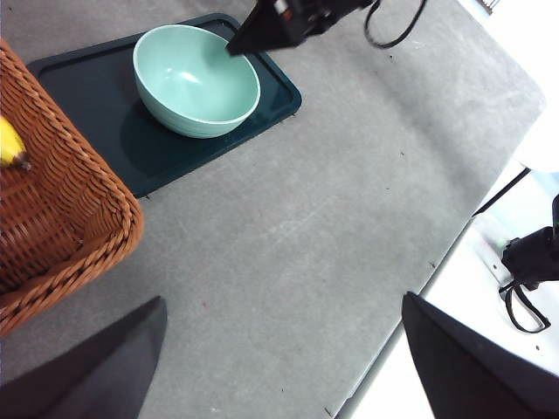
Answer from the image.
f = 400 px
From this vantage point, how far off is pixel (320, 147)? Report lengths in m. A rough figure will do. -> The depth is 0.49 m.
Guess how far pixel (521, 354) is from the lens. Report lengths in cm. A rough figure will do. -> About 47 cm from the camera.
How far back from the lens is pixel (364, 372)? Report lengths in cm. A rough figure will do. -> The camera is 38 cm from pixel (364, 372).
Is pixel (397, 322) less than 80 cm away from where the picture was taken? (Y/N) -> Y.
